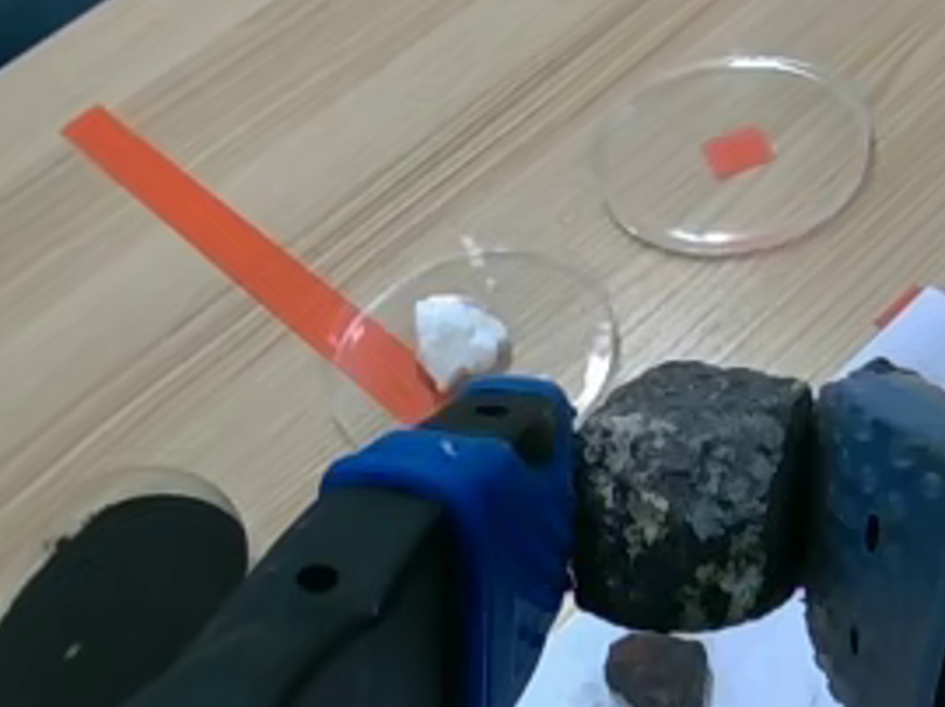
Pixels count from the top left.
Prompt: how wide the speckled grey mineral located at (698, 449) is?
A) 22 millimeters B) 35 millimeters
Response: A)

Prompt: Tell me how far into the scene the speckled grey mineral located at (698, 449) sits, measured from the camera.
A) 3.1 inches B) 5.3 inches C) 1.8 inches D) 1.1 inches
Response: B)

